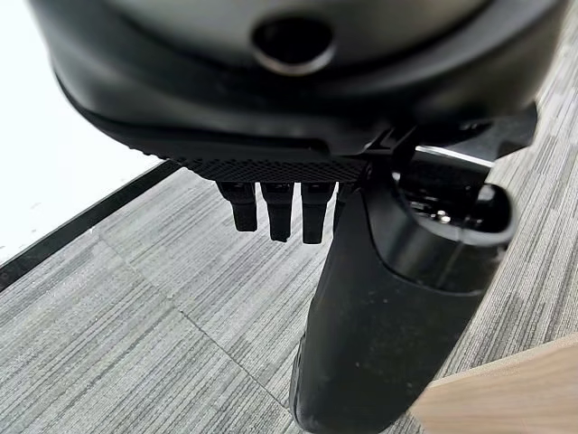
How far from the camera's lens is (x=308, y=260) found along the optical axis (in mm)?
590

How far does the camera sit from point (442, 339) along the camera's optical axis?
0.06 metres

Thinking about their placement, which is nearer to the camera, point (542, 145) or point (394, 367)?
point (394, 367)

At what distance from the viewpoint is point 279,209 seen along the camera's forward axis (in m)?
0.16

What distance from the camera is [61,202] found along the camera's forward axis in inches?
22.55

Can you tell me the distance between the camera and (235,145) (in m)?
0.06

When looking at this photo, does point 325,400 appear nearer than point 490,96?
No

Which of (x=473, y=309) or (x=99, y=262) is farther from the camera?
(x=99, y=262)

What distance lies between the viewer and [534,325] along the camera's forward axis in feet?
1.71

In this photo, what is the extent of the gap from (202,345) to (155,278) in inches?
6.91

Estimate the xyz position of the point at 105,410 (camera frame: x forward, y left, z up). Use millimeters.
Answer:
(442, 318, -295)

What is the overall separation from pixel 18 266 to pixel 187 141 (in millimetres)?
751

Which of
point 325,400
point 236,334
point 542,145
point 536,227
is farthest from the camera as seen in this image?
point 542,145

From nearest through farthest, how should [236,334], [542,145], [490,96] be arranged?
[490,96], [236,334], [542,145]

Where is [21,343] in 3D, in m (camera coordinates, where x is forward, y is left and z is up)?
(0.496, 0.514, -0.210)

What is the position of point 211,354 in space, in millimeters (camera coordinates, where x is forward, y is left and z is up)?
(488, 159, -225)

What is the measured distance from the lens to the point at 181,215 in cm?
65.3

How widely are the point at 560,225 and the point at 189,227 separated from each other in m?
0.89

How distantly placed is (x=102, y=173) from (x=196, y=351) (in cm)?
43.8

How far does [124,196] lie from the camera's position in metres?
0.66

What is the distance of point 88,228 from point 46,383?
30.7 cm

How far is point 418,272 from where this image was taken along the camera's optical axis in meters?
0.05

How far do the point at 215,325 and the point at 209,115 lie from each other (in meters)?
0.53
